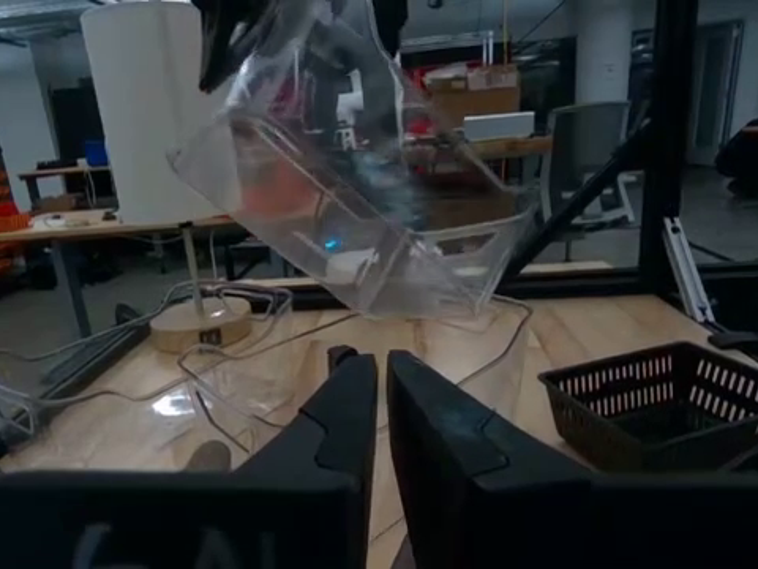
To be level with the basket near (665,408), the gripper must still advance 29 centimetres.
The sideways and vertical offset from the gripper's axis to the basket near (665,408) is 28 centimetres to the right and 20 centimetres down.
